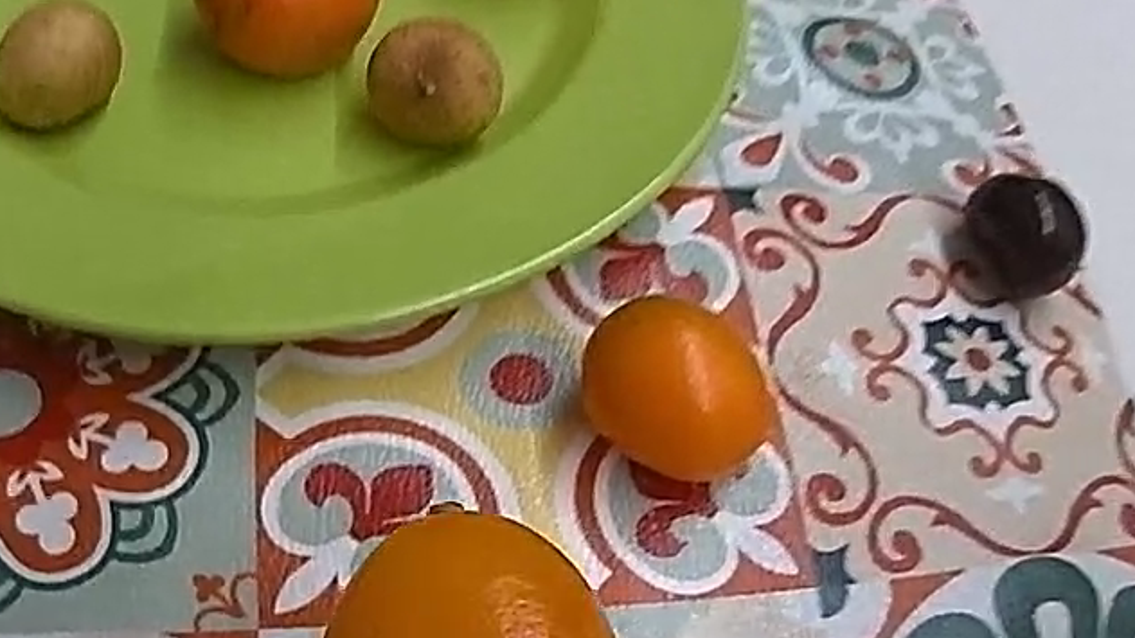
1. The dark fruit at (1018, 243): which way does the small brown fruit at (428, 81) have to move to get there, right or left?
Right
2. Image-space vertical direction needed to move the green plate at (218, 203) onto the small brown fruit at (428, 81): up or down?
Up
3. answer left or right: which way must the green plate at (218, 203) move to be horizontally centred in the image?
Right
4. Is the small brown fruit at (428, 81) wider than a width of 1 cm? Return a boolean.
True
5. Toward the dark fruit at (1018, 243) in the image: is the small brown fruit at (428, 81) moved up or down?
Down
